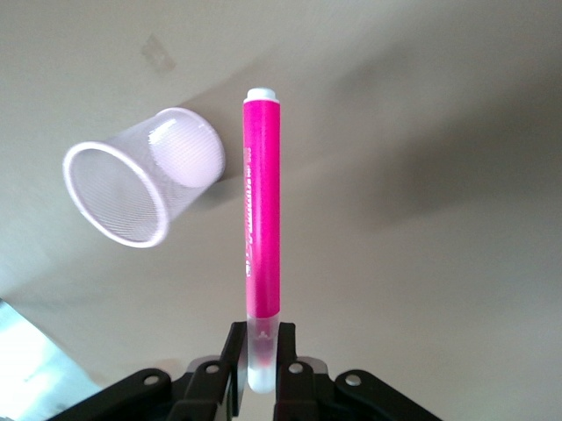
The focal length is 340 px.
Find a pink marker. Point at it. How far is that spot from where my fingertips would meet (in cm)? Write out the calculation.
Where the fingertips would meet: pixel (262, 342), depth ≈ 16.4 cm
Pink marker: pixel (262, 109), depth ≈ 12.6 cm
Ahead = object depth - fingertip depth = 12.6 - 16.4 = -3.8 cm
Right of the fingertips ≈ 0.2 cm
Down from the fingertips ≈ -10.1 cm
Straight-line distance = √(ahead² + right² + down²) = √((-3.8)² + 0.2² + (-10.1)²) = 10.8 cm
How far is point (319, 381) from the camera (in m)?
0.12
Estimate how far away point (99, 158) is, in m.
0.28
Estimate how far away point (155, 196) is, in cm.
24.0
